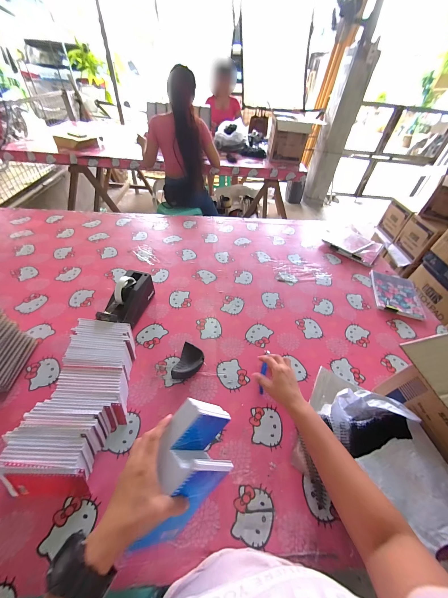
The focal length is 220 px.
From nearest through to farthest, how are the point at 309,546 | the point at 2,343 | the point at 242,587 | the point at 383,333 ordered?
the point at 242,587 < the point at 309,546 < the point at 2,343 < the point at 383,333

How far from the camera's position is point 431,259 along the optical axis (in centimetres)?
156.9

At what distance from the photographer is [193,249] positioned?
3.175ft

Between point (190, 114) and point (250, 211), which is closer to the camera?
point (190, 114)

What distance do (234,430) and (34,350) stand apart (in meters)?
0.56

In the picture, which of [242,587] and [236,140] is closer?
[242,587]

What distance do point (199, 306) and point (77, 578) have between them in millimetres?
581

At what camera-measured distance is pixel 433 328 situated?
0.75 m

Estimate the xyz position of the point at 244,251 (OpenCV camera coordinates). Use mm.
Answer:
(91, -210, 986)

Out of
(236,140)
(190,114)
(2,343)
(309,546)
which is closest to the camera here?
(309,546)

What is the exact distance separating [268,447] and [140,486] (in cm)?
29.6

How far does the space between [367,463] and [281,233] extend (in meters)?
0.95

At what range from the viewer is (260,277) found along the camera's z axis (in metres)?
0.87

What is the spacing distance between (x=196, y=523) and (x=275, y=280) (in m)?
0.70

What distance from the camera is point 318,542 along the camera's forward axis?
0.39 m

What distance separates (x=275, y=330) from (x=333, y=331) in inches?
7.36

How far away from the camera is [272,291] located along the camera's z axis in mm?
815

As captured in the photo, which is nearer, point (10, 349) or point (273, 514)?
point (273, 514)

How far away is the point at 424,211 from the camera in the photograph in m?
1.71

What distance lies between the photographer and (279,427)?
1.684 ft

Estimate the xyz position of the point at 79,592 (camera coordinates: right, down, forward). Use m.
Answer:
(-0.147, 0.299, 0.228)

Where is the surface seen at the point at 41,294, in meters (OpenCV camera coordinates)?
(-0.604, -0.016, 0.737)

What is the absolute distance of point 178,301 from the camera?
751mm
